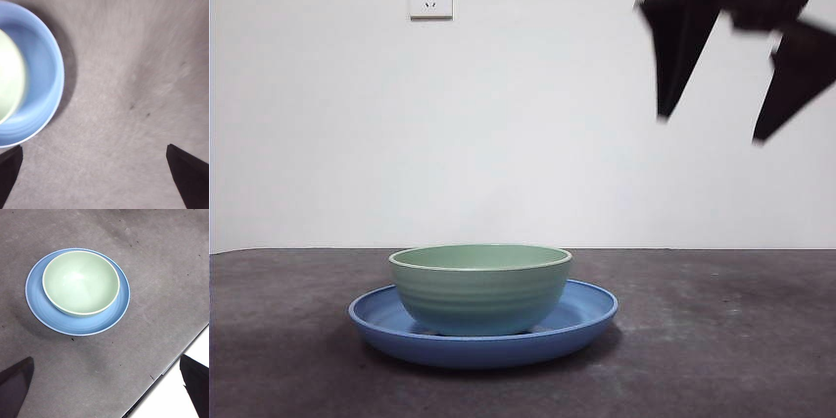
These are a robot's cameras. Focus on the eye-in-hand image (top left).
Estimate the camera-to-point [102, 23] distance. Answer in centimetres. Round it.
28 centimeters.
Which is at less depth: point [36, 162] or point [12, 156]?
Point [12, 156].
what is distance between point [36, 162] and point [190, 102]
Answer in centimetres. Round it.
24 centimeters.
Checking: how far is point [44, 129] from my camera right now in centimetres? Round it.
29 centimeters.
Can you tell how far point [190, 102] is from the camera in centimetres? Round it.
27 centimeters.
